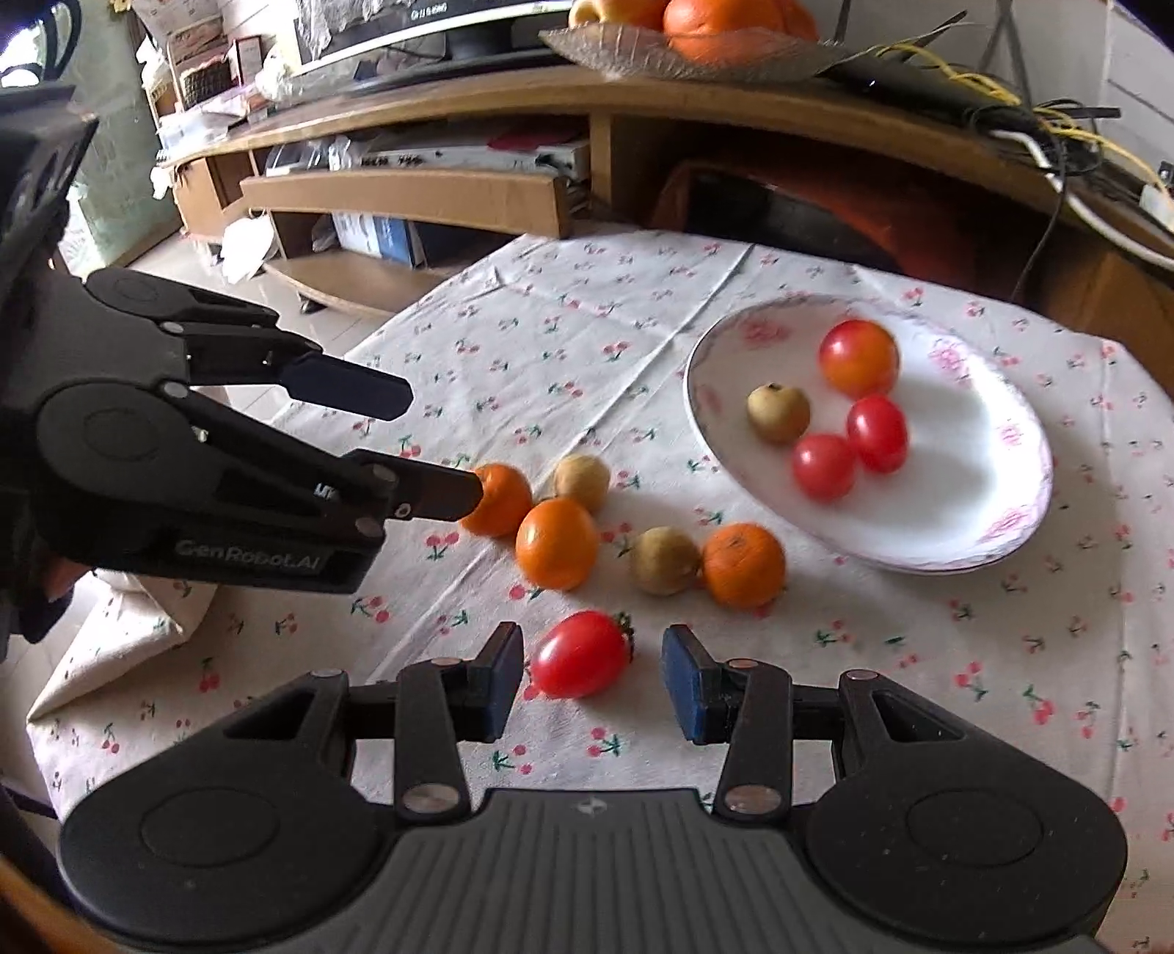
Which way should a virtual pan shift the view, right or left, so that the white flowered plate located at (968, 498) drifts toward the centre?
right
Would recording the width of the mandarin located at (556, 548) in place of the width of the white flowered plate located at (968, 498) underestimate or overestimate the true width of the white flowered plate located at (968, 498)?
underestimate
